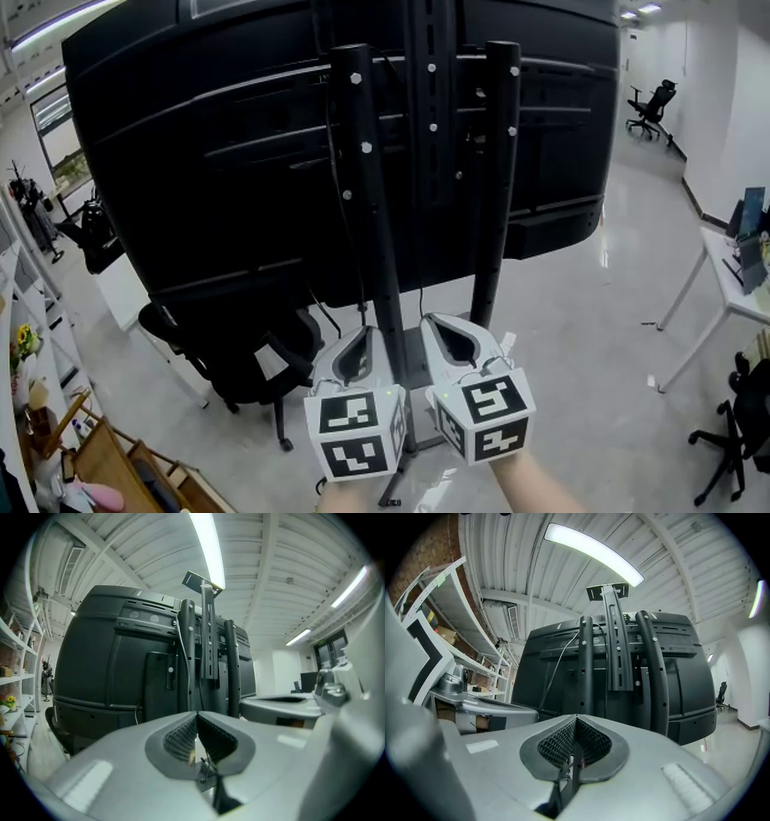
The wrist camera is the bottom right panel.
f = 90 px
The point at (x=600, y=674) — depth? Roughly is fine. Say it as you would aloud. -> thirty-one centimetres
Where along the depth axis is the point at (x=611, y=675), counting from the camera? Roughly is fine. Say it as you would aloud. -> twenty-seven centimetres
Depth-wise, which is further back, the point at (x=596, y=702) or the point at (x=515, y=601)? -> the point at (x=515, y=601)
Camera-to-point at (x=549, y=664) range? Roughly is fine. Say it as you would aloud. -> forty-seven centimetres
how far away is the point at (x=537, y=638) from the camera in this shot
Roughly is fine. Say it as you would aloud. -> fifty-nine centimetres
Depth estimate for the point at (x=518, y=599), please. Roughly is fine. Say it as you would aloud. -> one hundred twenty-five centimetres
